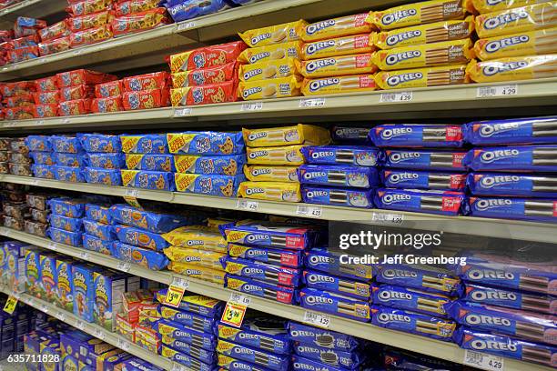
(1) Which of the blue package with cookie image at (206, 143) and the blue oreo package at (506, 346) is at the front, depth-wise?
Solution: the blue oreo package
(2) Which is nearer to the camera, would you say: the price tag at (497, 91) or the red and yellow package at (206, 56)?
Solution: the price tag
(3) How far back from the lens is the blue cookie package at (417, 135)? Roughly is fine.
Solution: 1.0 m
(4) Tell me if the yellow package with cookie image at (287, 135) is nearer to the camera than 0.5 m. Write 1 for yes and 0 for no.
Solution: 0
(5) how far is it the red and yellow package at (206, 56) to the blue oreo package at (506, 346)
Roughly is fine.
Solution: 1.0 m
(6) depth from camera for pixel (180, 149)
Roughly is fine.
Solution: 1.4 m
